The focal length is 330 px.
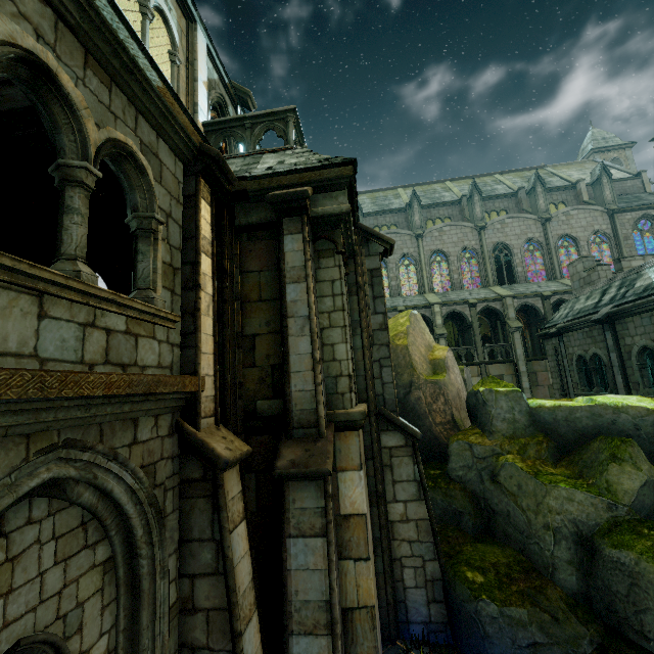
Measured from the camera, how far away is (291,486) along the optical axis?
15.1 feet

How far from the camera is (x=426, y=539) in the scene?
634 cm

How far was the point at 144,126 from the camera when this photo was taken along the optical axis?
401cm

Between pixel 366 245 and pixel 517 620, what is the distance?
7.27 m

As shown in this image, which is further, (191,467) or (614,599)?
(614,599)

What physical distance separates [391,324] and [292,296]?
7.74 m

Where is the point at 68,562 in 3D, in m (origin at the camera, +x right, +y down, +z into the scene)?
(-2.23, 2.03, 2.82)

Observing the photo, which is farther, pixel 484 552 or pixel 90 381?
pixel 484 552

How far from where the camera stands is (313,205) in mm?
5812

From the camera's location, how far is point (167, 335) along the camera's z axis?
13.4 ft

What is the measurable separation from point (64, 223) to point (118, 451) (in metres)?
2.17

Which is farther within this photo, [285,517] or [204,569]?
[285,517]

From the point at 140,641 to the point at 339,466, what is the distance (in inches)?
116

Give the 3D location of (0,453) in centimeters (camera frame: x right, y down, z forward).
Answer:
(-213, 82, 213)

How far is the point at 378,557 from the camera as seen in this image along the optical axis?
6.27m

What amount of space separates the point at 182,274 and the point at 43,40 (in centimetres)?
247

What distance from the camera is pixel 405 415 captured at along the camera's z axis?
9844 millimetres

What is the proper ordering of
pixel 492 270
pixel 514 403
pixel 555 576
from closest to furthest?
pixel 555 576
pixel 514 403
pixel 492 270

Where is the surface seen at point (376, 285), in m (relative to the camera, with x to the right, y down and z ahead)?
(1.11, -0.93, 7.35)

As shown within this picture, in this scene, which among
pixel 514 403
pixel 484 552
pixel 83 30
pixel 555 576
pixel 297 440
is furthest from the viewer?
pixel 514 403

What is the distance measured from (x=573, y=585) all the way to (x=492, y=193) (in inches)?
1577

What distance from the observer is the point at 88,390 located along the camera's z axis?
2.57 meters

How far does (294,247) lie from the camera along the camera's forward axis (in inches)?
218
